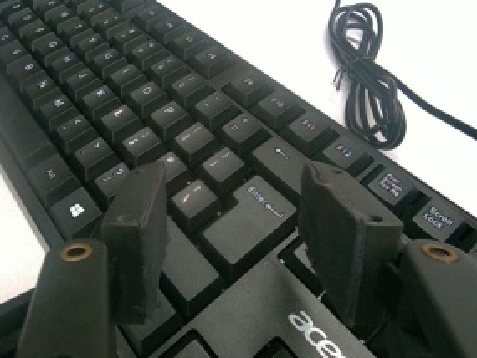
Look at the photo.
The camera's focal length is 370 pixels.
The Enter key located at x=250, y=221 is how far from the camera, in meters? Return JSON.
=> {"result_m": 0.134}
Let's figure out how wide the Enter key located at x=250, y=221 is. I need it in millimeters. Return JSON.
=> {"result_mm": 20}
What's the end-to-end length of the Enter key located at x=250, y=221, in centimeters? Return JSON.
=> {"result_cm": 3.5}
